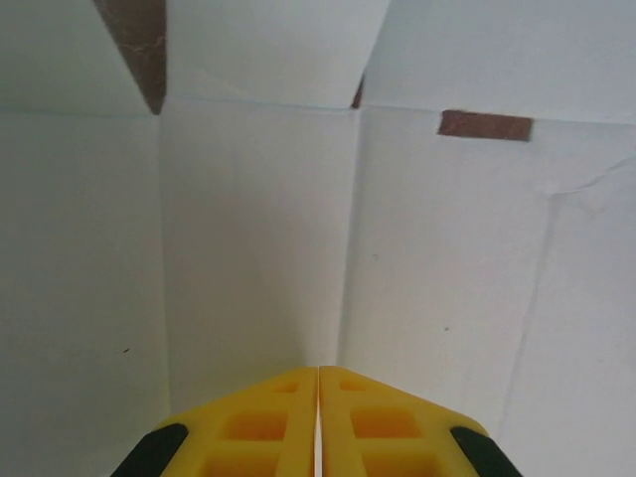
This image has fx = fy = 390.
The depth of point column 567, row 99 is 0.096 m.
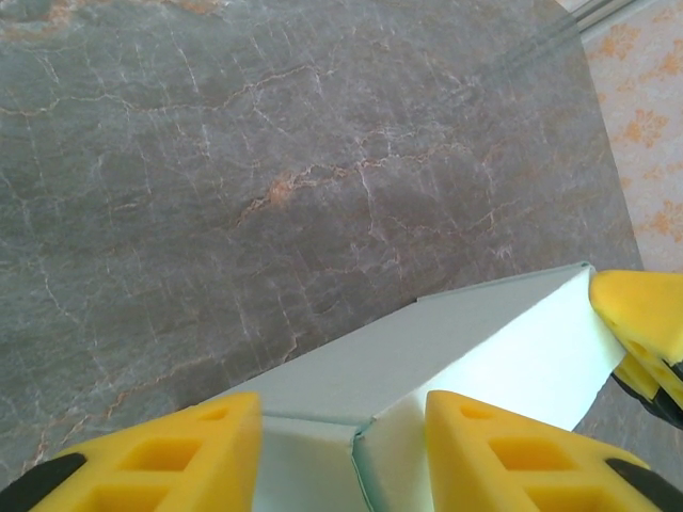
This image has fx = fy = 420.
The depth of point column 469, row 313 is 0.168 m.
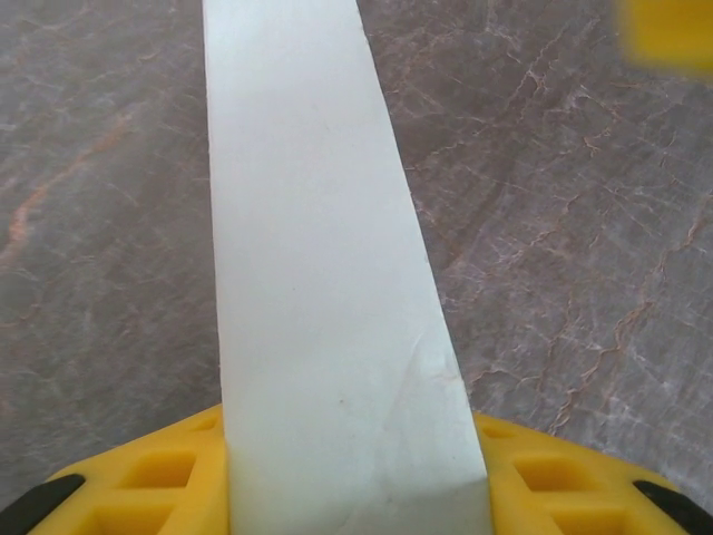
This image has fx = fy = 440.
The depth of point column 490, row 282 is 0.208 m.
